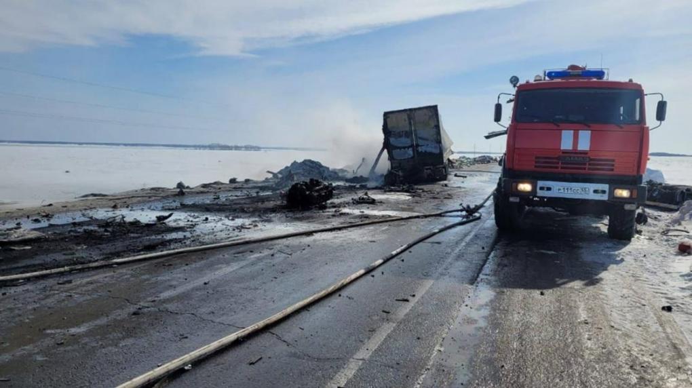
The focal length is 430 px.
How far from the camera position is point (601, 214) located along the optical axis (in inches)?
328

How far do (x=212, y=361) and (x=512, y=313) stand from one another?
2.90 metres

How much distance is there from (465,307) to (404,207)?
27.5 feet

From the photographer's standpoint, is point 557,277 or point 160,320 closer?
point 160,320

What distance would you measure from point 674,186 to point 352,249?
46.9 feet

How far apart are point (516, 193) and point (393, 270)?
3396 mm

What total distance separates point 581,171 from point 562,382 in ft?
18.1

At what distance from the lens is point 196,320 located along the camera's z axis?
4.18 meters

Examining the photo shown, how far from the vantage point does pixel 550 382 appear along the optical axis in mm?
3059

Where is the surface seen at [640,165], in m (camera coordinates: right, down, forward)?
(5.01, -0.48, 7.34)

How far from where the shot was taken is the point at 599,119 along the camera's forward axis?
7617 mm

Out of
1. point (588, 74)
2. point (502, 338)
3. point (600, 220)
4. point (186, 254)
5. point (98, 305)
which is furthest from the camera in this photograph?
point (600, 220)

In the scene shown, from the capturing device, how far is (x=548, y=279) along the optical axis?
557 centimetres

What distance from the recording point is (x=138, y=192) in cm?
1903

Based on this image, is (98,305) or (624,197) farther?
(624,197)

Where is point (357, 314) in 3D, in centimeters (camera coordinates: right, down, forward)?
(11, 121, 434)

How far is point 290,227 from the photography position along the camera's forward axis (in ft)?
31.2

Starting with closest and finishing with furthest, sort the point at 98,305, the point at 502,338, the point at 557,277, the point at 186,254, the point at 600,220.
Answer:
the point at 502,338 → the point at 98,305 → the point at 557,277 → the point at 186,254 → the point at 600,220

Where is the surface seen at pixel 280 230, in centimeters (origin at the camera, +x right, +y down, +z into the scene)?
(-139, 77, 915)

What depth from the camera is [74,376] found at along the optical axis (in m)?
3.13

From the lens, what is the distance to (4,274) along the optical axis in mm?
5691

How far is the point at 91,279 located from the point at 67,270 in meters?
0.52

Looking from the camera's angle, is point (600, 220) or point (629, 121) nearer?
point (629, 121)
